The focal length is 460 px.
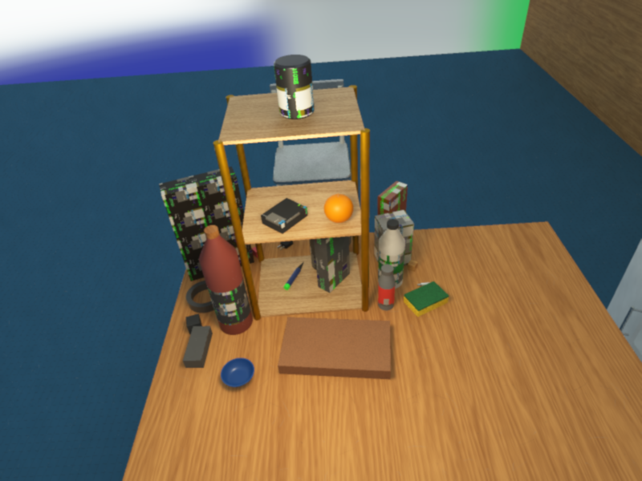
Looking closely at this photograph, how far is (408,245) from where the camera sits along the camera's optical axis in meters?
1.30

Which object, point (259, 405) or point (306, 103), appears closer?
point (306, 103)

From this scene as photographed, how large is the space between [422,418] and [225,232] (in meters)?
0.70

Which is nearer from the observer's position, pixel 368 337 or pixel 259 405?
pixel 259 405

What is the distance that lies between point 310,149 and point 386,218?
1630 millimetres

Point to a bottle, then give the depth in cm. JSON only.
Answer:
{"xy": [225, 283], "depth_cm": 106.7}

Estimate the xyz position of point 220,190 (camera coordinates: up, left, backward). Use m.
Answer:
(0.131, 0.264, -1.207)

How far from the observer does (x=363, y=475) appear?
89.3 cm

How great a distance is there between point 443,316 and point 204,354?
60.7 centimetres

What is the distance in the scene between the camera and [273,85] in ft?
8.58

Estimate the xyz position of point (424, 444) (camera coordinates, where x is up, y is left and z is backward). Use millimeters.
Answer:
(-413, -209, -933)

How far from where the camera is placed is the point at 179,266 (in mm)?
2749

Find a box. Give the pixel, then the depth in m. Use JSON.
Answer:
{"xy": [336, 348], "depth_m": 1.090}

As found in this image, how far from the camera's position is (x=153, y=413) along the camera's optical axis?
3.363ft

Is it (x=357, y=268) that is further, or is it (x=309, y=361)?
(x=357, y=268)

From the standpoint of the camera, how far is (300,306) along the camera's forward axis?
123.5cm

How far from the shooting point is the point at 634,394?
98.9cm

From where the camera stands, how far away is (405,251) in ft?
4.29

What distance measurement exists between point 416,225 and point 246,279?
1.96m
